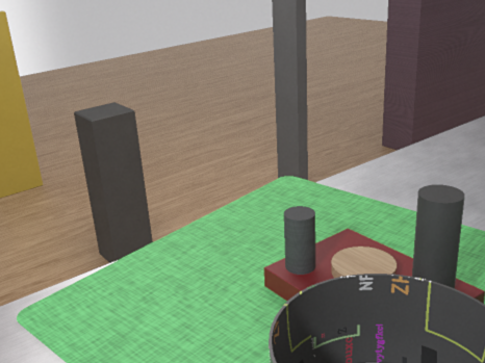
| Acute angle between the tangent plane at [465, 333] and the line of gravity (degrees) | 5 |
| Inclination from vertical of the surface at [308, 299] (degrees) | 1 |
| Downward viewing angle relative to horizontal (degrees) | 24 |
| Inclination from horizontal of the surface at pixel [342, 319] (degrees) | 84 |
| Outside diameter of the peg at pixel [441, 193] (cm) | 3 |
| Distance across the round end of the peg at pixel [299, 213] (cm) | 2 |
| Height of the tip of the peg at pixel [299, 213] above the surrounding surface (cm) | 4 |
